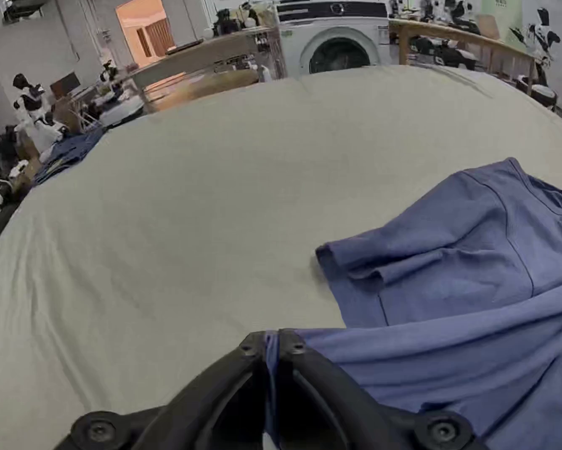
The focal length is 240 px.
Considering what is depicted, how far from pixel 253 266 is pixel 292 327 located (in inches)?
2.87

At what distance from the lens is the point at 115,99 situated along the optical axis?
8.417 feet

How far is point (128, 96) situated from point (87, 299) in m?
3.824

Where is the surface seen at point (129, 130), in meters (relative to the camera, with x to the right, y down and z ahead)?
(-0.493, -0.315, 0.644)

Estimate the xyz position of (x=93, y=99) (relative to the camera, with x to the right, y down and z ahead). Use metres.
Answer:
(-2.630, -1.812, 2.402)

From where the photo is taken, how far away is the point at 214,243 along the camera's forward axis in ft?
0.839

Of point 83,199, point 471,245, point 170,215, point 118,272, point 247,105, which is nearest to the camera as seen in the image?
point 471,245

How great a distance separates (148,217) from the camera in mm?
305

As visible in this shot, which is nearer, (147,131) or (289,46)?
(147,131)

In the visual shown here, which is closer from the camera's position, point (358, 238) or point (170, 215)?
point (358, 238)

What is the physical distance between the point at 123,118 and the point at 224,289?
3657mm

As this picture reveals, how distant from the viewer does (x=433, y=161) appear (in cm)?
30.2

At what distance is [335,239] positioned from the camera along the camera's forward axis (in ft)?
0.782

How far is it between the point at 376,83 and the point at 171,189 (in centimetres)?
59.1

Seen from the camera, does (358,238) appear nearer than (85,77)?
Yes

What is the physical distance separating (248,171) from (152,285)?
0.663 ft

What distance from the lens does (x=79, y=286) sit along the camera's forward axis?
23.6cm

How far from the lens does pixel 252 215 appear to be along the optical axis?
27.8cm

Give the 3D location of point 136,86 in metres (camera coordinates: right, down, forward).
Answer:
(-0.844, -0.826, 1.095)

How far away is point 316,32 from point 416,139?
959 mm

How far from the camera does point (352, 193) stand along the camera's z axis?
0.279 metres

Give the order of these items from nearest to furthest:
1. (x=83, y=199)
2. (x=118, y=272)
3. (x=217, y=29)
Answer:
(x=118, y=272) < (x=83, y=199) < (x=217, y=29)

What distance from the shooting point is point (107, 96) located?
2404 mm
